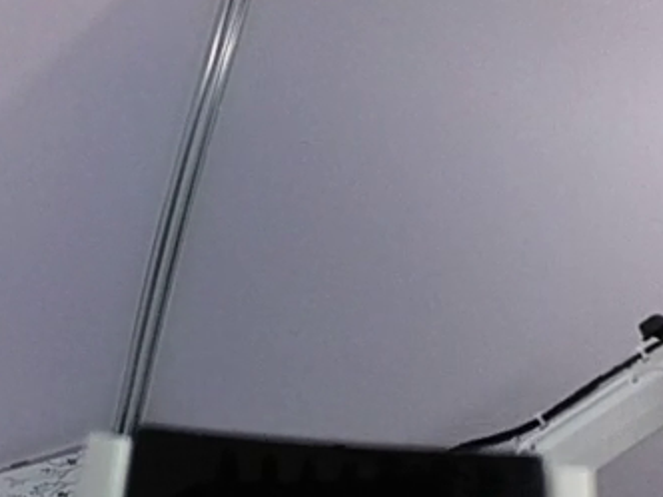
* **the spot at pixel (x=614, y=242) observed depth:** 30 inches
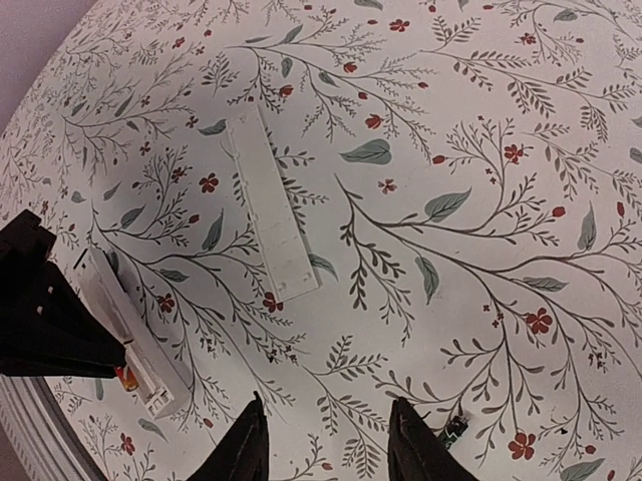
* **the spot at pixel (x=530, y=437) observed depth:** 6 inches
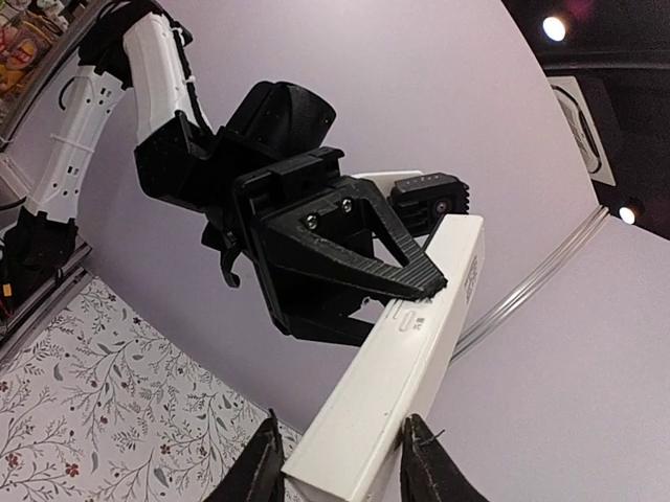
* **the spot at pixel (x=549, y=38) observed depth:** 75 inches
